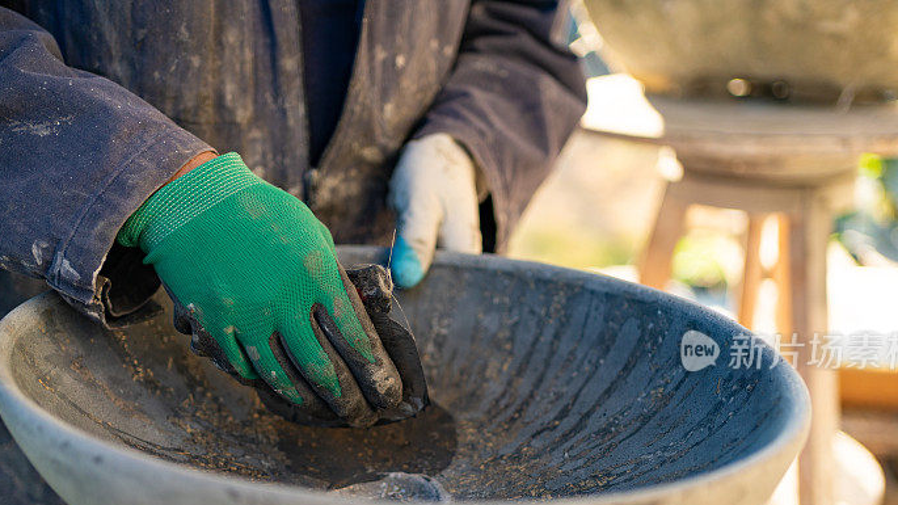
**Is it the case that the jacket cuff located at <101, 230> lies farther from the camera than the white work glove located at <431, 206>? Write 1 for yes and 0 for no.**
0

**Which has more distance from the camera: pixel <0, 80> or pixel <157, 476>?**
Pixel <0, 80> is further away.

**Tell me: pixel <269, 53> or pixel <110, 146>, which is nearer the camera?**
Pixel <110, 146>, it seems.

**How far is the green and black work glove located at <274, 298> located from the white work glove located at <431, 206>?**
Approximately 21.3 centimeters.

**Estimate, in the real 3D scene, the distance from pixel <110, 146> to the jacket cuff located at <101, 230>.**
4.9 centimeters or so.

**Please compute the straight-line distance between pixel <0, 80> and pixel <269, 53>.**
Around 20.6 centimeters, point to point.

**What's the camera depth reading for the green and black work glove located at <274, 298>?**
Maybe 81.2 centimeters.

